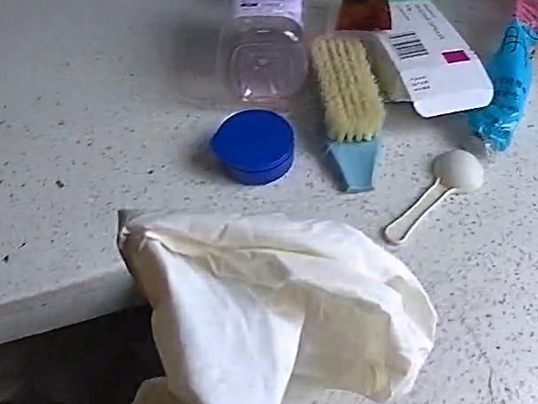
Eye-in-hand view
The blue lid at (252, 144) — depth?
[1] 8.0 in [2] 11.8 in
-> 2
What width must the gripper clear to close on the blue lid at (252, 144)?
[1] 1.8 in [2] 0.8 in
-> 1
